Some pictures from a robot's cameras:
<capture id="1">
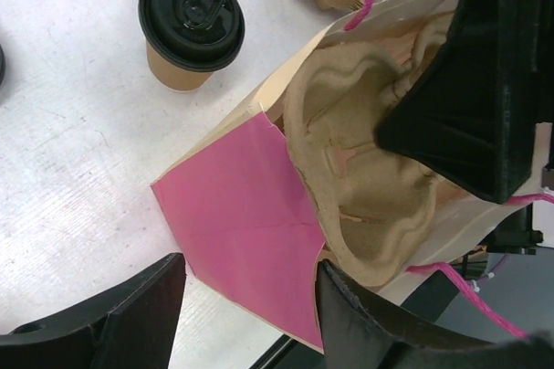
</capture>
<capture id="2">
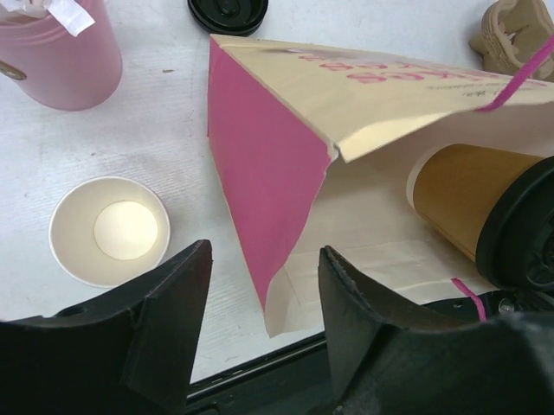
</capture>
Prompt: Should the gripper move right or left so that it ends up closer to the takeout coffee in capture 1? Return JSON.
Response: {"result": "left"}

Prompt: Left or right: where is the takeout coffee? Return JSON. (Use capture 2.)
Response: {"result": "right"}

